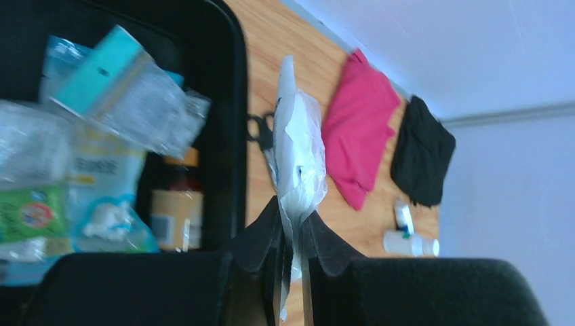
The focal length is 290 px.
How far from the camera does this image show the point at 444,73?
627 mm

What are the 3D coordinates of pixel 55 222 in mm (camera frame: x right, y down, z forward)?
(-150, 36, 183)

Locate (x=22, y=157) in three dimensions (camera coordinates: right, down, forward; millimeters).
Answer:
(-175, -5, 187)

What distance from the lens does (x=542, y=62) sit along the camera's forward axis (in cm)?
55.7

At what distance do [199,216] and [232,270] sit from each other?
0.753 feet

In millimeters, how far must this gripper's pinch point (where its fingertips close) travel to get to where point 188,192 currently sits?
131

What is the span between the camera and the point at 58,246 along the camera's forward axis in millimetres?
201

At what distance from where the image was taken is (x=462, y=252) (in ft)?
2.79

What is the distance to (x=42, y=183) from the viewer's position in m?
0.18

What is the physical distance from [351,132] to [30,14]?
0.40 m

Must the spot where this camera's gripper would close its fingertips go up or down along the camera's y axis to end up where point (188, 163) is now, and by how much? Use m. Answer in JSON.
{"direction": "up", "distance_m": 0.021}

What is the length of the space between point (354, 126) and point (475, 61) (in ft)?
0.99

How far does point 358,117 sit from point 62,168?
40.3 centimetres

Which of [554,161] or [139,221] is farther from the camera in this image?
[554,161]

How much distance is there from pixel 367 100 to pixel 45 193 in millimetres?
444

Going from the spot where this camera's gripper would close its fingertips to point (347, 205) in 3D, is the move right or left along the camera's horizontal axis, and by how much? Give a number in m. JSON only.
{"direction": "right", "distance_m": 0.096}

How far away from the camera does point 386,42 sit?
0.53 meters

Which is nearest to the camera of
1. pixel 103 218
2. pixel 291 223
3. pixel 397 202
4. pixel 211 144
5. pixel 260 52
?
pixel 291 223

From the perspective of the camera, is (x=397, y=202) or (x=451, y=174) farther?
(x=451, y=174)

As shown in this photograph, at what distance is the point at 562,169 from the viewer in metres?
0.73

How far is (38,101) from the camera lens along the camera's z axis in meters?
0.21

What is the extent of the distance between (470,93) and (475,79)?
0.09 m

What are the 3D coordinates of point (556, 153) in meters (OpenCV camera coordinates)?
(0.675, -0.033, 0.740)

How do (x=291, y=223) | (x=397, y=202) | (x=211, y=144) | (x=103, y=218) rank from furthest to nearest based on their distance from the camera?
(x=397, y=202) > (x=211, y=144) > (x=103, y=218) > (x=291, y=223)

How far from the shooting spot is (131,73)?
22.4cm

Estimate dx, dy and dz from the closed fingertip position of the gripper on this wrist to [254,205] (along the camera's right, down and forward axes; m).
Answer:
(-0.047, 0.030, 0.215)

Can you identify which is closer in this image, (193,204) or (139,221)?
(139,221)
